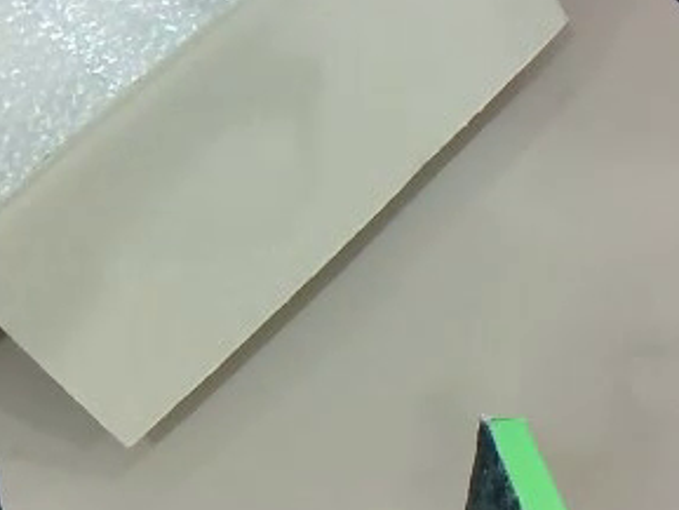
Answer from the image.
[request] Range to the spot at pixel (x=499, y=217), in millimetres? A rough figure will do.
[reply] 461
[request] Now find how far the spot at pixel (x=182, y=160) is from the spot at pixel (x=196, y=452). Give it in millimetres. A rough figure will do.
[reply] 147
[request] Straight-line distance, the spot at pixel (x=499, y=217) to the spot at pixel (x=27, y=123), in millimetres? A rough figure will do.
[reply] 262
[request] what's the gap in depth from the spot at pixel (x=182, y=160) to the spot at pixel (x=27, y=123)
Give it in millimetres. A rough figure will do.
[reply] 65
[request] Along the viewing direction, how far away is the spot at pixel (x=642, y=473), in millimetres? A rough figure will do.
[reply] 437
